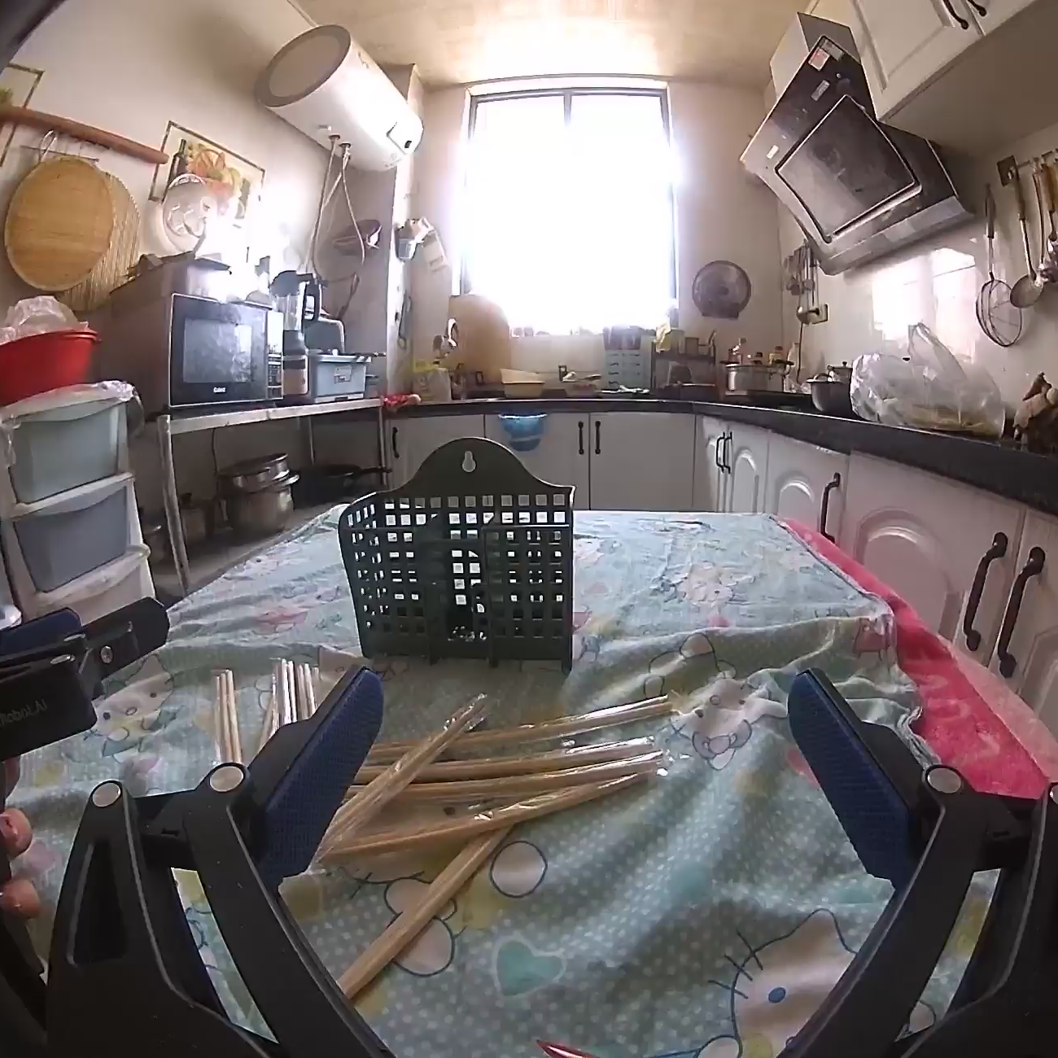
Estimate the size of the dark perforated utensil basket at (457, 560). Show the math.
Physical size ≈ 17.8 cm
Edge pixels: (453, 656), (459, 440)
Size in the image = √((459 − 453)² + (656 − 440)²) = 216 px
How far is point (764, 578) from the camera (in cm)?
53.9
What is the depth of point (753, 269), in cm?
219.1
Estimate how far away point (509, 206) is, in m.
2.26
